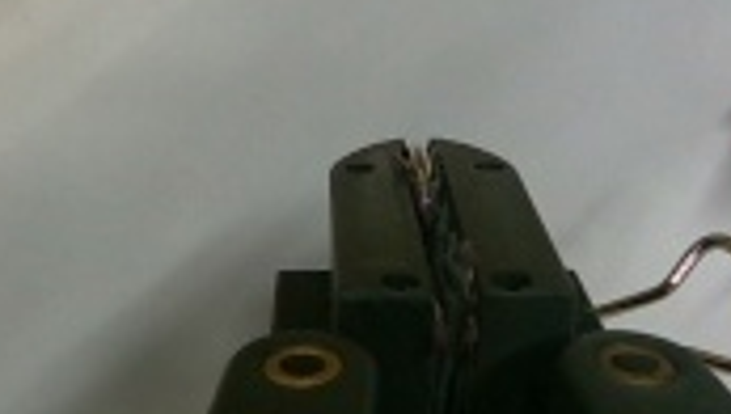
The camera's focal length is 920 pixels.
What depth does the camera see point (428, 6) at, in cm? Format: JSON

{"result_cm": 17.6}

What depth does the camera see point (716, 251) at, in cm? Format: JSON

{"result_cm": 16.0}

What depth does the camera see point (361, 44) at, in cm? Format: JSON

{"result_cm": 17.3}

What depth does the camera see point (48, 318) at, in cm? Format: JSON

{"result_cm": 15.7}

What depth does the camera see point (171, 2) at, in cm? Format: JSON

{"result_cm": 17.6}

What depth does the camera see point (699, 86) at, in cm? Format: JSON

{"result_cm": 17.0}

